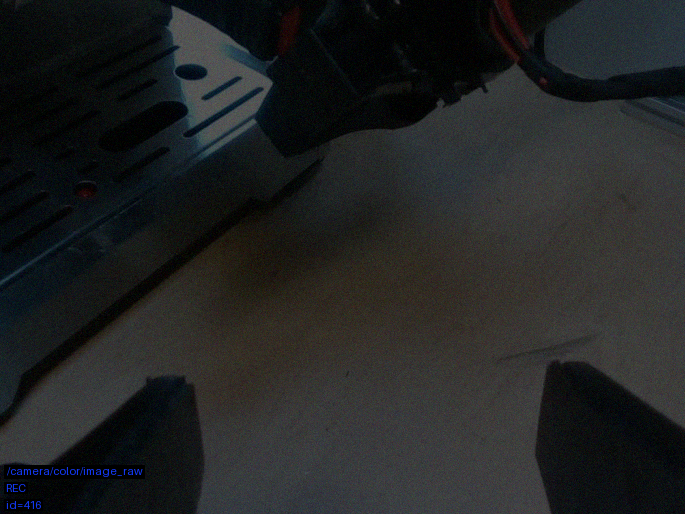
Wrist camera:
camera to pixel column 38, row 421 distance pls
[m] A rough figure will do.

Approximately 0.29 m.

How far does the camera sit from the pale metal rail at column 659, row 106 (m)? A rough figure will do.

Estimated at 0.53 m.

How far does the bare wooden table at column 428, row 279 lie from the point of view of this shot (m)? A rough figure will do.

0.38 m from the camera.

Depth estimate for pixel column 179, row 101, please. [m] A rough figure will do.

Somewhere near 0.37 m.

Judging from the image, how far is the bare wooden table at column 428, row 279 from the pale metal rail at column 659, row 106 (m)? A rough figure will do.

Approximately 0.29 m.

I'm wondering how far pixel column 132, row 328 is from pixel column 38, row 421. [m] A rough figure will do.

Approximately 0.06 m.

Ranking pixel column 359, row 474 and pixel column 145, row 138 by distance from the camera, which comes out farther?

The more distant is pixel column 145, row 138.

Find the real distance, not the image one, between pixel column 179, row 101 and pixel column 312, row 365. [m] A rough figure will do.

Estimated: 0.17 m.

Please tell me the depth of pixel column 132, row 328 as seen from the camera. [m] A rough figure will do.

0.33 m from the camera.

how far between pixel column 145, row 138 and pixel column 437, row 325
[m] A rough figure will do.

That's roughly 0.19 m.

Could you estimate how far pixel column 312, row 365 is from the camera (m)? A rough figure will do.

Its depth is about 0.33 m.

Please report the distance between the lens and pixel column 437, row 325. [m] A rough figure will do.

Roughly 0.36 m from the viewpoint.

